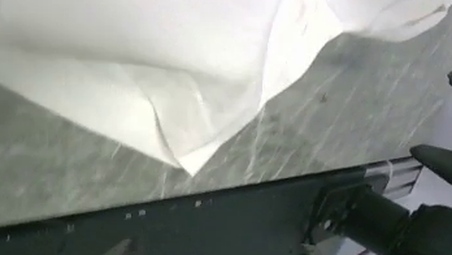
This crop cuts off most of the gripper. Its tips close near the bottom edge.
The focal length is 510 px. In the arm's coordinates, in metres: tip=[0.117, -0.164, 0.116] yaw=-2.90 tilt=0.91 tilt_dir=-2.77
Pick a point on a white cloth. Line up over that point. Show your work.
White cloth: at (147, 7)
Going straight down, the gripper lands at: (4, 112)
Error right in the image ≈ 0.068 m
Error up in the image ≈ 0.024 m
Image right, in the arm's axes = (cos(yaw), sin(yaw)) = (cos(-2.90), sin(-2.90)) = (-0.971, -0.239)
Image up, in the arm's axes = (-sin(yaw), cos(yaw)) = (0.239, -0.971)
Move = error right · image right + error up · image up = 0.068 · (-0.971, -0.239) + 0.024 · (0.239, -0.971) = (-0.060, -0.040) m
Goal = tip + move = (0.117, -0.164) + (-0.060, -0.040) = (0.057, -0.204) m
Length of the move = √((-0.060)² + (-0.040)²) = 0.072 m
Already lined up (within 0.02 m)? 0.072 ≥ 0.02, so no
